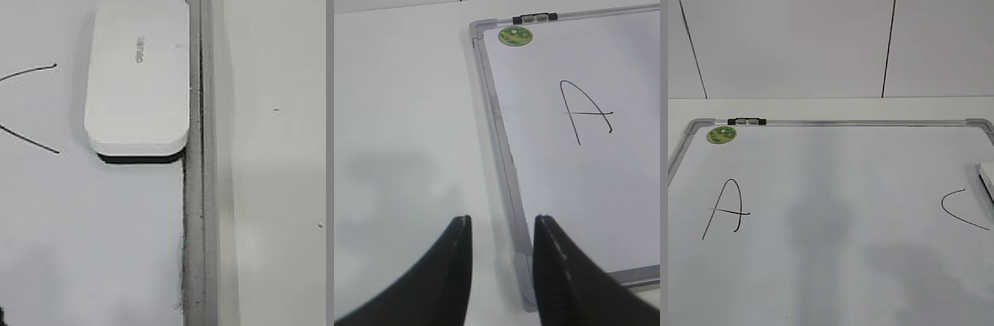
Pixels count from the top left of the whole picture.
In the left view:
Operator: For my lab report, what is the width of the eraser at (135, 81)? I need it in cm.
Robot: about 6.4 cm
